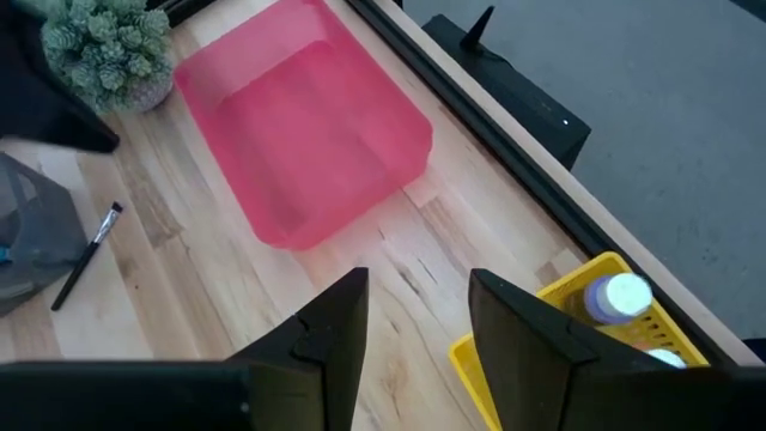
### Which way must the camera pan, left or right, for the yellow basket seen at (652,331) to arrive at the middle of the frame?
right

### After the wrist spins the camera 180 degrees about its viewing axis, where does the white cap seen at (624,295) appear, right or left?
left

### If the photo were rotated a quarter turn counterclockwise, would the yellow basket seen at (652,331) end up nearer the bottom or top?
top

